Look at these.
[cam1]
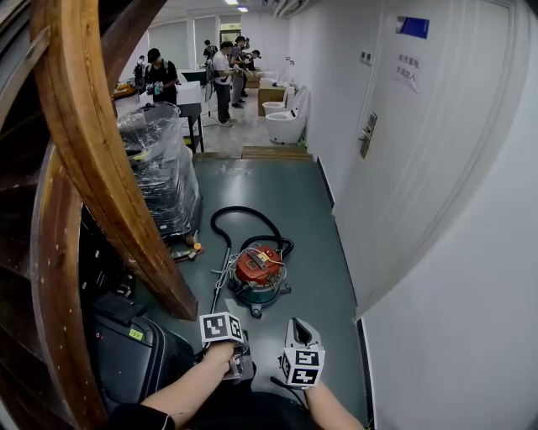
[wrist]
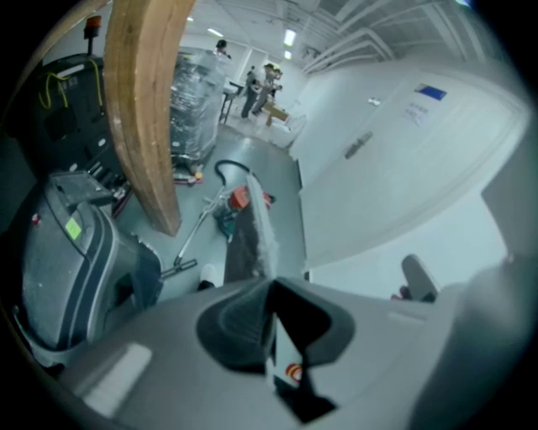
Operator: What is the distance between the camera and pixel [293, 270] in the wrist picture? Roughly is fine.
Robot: Somewhere near 1.1 meters.
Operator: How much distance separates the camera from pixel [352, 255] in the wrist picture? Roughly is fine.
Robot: It's 0.8 meters away.
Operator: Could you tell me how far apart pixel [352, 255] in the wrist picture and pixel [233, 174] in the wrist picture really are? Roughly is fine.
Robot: Somewhere around 1.4 meters.
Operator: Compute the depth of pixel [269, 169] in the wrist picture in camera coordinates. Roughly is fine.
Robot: Maybe 1.8 meters.
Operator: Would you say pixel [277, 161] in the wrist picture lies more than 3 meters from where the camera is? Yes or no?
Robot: no
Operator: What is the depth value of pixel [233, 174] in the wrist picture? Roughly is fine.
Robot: It's about 1.4 meters away.
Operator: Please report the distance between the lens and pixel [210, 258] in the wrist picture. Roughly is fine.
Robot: Depth: 0.9 meters.
